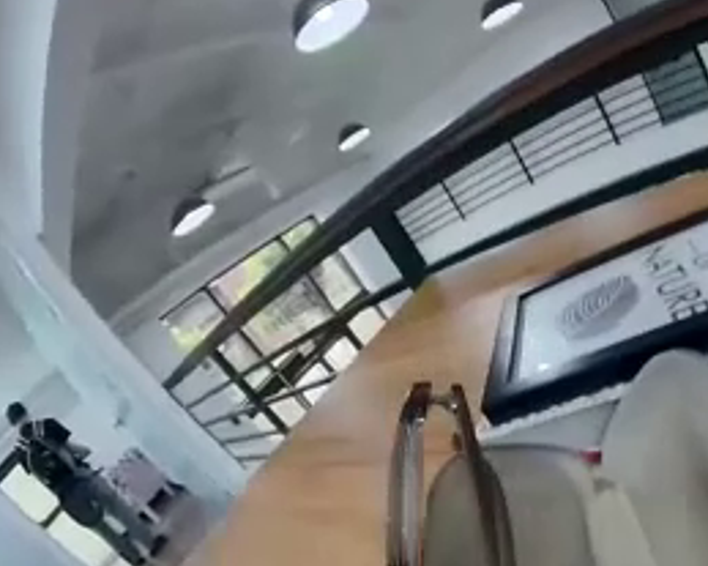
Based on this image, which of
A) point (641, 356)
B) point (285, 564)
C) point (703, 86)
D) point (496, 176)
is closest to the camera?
point (641, 356)

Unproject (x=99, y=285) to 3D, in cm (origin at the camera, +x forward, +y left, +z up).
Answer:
(488.7, 299.8, 9.7)

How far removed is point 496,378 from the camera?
0.735ft

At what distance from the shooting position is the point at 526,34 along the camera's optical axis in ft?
18.25

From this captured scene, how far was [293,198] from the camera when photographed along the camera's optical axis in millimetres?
7204

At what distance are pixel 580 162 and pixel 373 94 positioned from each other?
354.7cm

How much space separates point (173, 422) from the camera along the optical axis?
8.196 ft

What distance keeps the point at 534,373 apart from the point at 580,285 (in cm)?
9.9

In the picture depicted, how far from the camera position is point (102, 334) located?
246.8 cm

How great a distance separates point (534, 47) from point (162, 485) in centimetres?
742.8

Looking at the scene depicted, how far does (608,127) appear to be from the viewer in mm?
5411

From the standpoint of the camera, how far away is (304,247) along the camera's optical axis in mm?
1231

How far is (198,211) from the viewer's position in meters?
4.66

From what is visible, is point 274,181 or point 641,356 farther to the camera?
point 274,181

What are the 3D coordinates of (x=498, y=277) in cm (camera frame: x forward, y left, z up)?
(57.3, -20.2, 1.4)

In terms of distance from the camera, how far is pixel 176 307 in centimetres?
592.9

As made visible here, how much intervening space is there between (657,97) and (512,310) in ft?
22.15

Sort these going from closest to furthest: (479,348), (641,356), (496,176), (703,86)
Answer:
(641,356)
(479,348)
(703,86)
(496,176)

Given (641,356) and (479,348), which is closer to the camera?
(641,356)

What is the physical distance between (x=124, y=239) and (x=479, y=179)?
17.419 ft

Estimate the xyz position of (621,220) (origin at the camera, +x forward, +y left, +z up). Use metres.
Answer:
(0.475, -0.334, 0.099)

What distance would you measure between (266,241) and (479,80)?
409.4cm

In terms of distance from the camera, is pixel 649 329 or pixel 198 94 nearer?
pixel 649 329
